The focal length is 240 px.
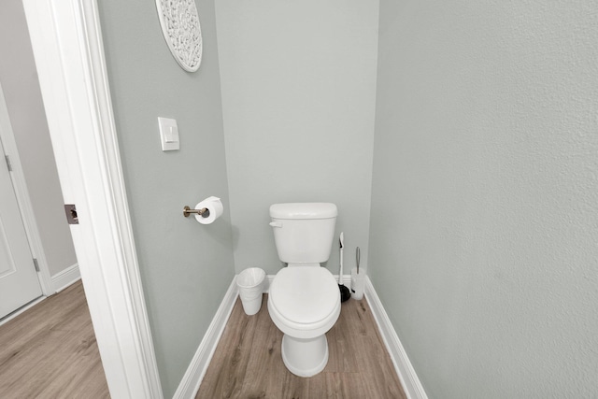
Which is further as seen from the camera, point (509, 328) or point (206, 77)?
point (206, 77)

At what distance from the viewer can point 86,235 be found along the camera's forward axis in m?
0.65

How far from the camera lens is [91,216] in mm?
637

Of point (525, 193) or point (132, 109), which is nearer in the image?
point (525, 193)

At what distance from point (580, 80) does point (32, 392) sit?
85.5 inches

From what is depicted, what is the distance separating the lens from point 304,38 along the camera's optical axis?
1441 mm

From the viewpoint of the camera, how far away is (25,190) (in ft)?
5.53

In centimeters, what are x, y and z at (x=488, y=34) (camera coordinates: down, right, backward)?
(-42, 48, -61)

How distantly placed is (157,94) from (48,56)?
310mm

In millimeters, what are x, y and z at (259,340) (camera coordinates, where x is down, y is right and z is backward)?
(815, -229, -1383)

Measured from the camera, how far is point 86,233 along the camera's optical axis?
0.65 metres

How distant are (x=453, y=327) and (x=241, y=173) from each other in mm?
1360

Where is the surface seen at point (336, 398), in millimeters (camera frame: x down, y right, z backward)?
(890, 169, -1070)

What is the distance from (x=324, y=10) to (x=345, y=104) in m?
0.54

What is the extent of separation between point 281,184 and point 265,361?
1020 millimetres

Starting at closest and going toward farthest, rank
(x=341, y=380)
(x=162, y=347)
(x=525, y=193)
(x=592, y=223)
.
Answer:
1. (x=592, y=223)
2. (x=525, y=193)
3. (x=162, y=347)
4. (x=341, y=380)

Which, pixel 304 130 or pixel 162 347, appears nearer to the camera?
pixel 162 347

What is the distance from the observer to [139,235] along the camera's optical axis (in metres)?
0.77

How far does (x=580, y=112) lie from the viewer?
41 cm

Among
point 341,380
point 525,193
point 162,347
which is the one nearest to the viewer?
point 525,193

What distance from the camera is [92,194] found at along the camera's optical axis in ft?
2.06

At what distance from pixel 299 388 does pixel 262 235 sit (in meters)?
0.90

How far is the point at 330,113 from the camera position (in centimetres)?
152
